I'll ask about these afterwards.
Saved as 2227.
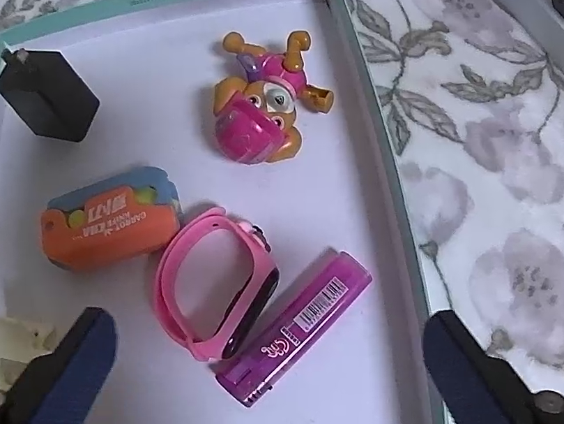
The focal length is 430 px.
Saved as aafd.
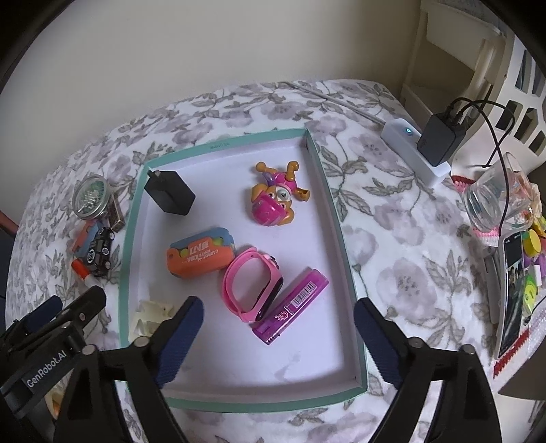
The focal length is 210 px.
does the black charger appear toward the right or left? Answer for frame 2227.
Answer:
left
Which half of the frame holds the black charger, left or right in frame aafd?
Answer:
left
